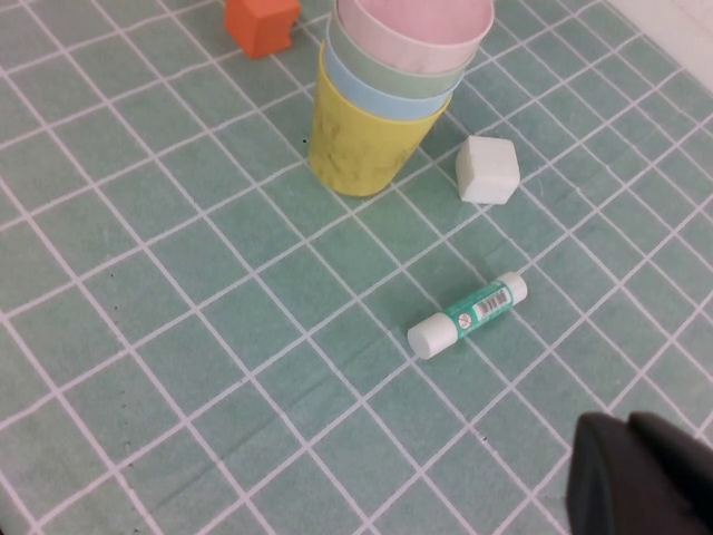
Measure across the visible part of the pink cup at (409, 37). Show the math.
True size ≈ 6.2 cm
Opposite edges: (351, 37), (482, 37)
Apparent size = 482 - 351 = 131 px
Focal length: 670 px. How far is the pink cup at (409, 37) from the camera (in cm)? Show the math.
Depth = focal length · true size / apparent size = 670 · 6.2 / 131 = 31.7 cm
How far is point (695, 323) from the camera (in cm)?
46.3
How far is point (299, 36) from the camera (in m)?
0.50
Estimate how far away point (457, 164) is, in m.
0.47
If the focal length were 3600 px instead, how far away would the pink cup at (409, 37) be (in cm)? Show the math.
Depth = focal length · true size / apparent size = 3600 · 6.2 / 131 = 170.4 cm
